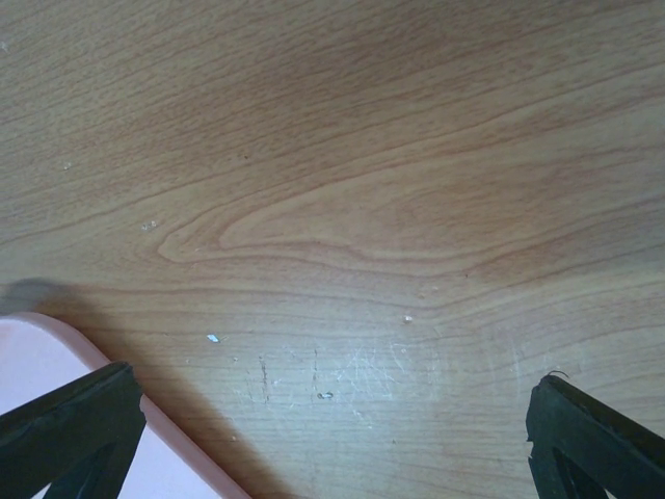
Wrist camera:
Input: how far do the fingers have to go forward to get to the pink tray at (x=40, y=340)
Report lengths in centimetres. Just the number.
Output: 5.5
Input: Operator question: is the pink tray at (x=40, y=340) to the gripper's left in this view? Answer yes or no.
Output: yes
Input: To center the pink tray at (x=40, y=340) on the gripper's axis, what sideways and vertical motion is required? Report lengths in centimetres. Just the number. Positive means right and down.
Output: [-11.9, 3.1]
